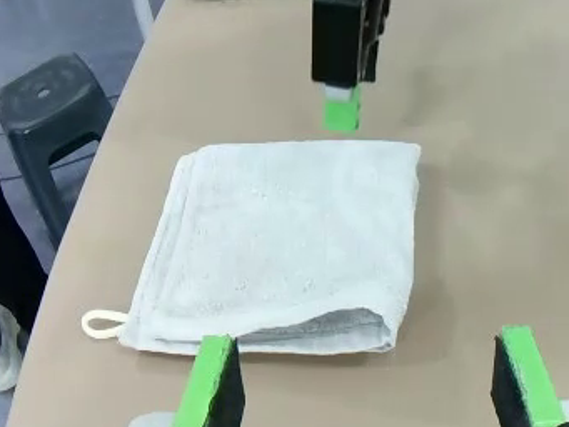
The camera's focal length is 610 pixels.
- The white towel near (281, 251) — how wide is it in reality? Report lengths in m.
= 0.191
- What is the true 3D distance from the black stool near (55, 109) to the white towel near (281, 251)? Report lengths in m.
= 1.136
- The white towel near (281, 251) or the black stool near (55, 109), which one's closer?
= white towel
